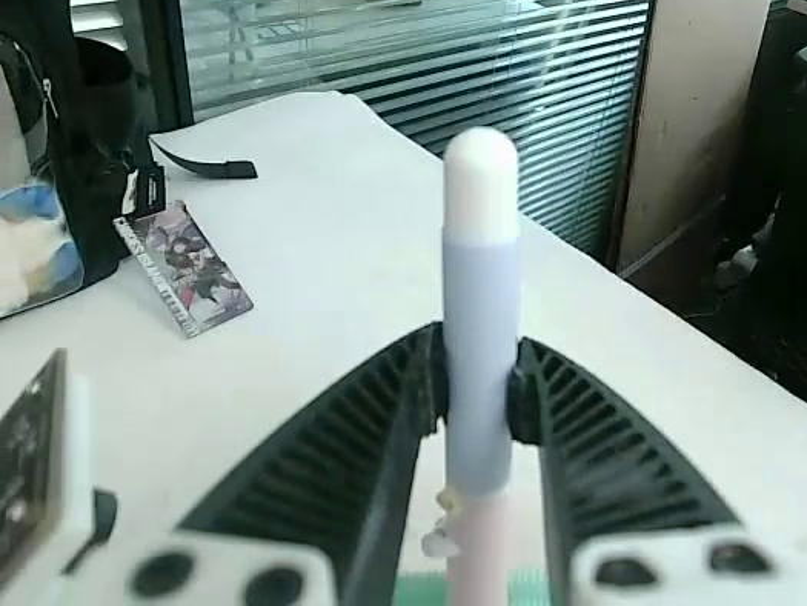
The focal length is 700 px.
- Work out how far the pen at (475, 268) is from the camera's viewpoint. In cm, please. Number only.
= 12.2
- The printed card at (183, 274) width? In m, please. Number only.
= 0.042
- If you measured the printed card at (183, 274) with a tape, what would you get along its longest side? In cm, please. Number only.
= 7.9
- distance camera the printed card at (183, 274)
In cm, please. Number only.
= 42.2
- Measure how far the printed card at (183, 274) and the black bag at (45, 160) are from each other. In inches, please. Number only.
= 3.8
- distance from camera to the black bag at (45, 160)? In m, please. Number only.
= 0.375
